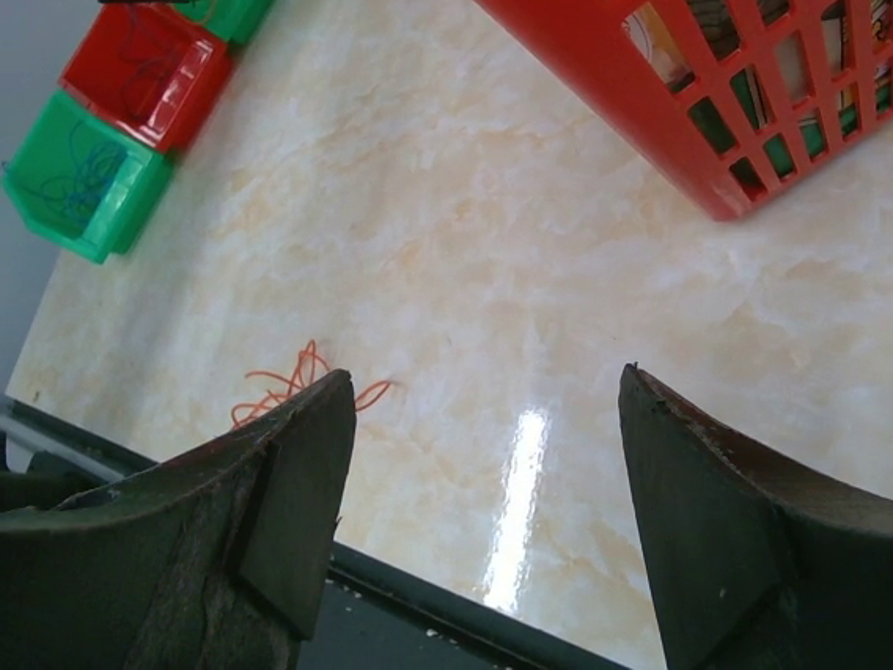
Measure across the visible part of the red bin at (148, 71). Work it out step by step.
Actual size ≈ 12.0 cm
Edges: (114, 127), (182, 17)
Size in the image = sqrt((182 - 114)^2 + (127 - 17)^2) = 129 px
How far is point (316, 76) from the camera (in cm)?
51.9
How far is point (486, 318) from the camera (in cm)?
34.6
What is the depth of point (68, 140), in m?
0.655
